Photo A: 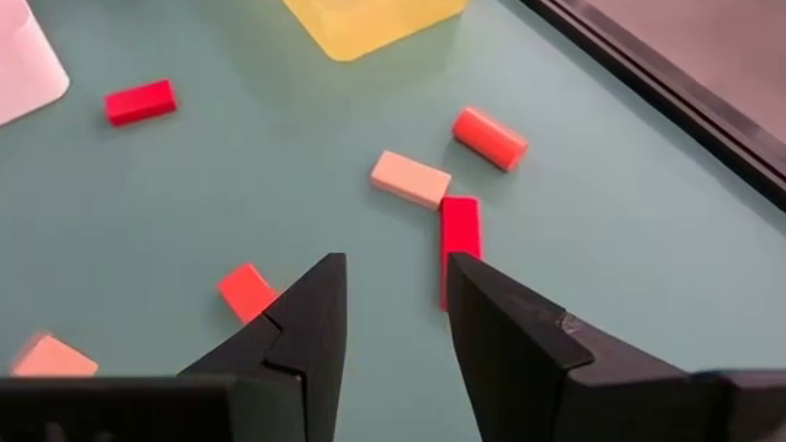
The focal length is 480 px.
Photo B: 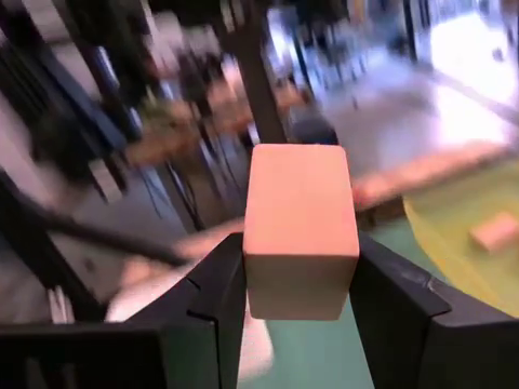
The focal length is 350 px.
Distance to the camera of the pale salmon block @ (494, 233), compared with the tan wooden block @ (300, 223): farther.
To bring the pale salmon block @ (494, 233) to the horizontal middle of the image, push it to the left.
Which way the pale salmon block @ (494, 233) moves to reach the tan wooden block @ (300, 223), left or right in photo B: left.
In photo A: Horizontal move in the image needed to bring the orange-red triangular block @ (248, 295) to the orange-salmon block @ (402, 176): right.
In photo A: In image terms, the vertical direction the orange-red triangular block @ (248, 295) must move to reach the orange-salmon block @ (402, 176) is up.
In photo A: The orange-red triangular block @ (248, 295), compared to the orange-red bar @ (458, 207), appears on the left side in the image.
